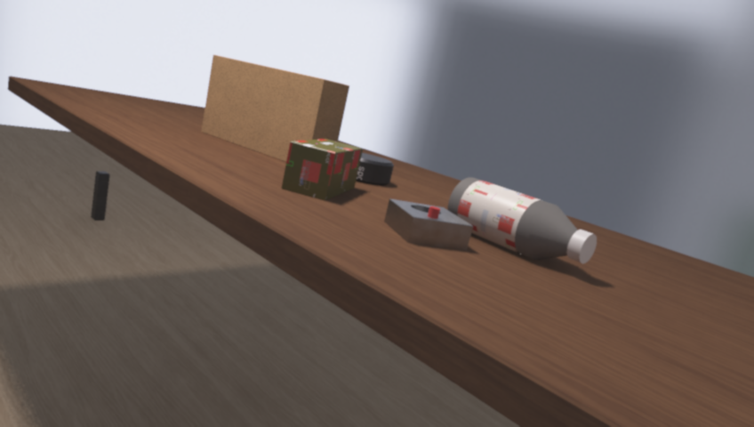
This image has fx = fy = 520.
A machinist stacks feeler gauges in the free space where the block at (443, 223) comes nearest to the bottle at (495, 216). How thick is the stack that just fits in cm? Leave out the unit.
1.9

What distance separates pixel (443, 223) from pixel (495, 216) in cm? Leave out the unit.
7.6

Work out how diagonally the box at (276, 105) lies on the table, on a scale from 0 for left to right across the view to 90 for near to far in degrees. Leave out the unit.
36

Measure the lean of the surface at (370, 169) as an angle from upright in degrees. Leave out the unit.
0

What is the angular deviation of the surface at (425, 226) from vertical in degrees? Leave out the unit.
0

